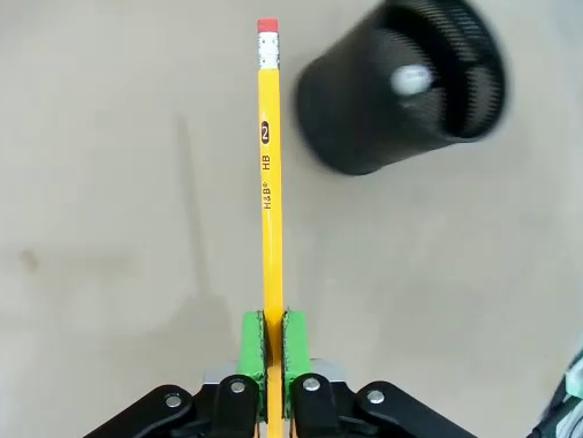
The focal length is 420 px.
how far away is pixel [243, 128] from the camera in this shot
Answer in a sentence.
That's 0.237 m.
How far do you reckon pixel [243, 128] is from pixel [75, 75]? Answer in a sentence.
It's about 0.103 m.
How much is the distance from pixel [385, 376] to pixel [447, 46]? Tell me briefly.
About 0.206 m apart.
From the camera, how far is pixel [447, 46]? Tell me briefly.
0.199 m.
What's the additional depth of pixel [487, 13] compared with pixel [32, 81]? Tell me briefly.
Estimated 0.131 m.
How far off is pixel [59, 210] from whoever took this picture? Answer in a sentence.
It's roughly 0.198 m from the lens.
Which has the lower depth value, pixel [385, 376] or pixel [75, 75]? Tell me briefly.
Looks like pixel [75, 75].
